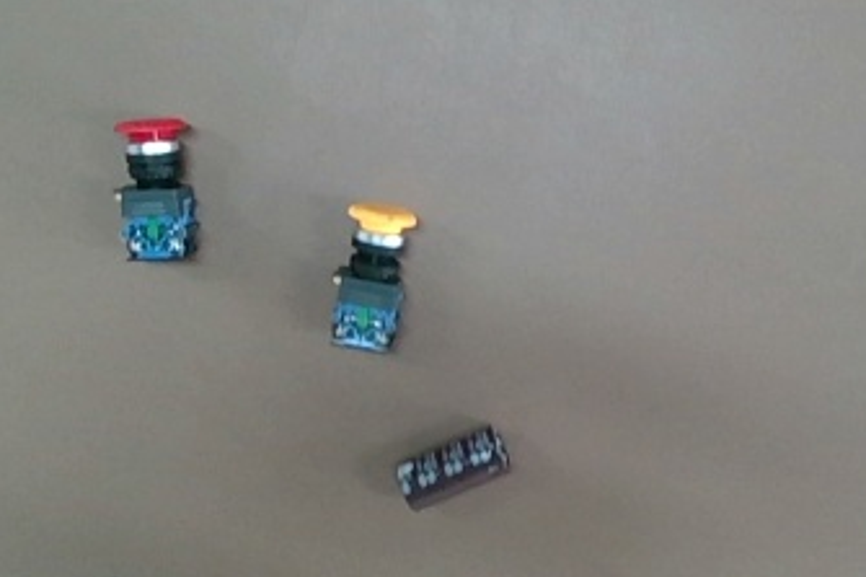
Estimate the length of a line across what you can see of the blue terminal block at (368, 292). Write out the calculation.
Real span: about 8.0 cm
Endpoints: (360, 347), (381, 206)
Span in pixels = sqrt((381 - 360)^2 + (347 - 206)^2) = 143 px
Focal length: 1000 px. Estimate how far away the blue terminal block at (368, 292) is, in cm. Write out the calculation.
Depth = focal length * real span / span in pixels = 1000 * 8.0 / 143 = 55.9 cm
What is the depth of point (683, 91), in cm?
57.4
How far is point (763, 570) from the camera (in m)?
0.608
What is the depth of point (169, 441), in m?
0.601
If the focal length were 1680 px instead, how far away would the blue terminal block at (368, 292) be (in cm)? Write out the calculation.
Depth = focal length * real span / span in pixels = 1680 * 8.0 / 143 = 94.0 cm
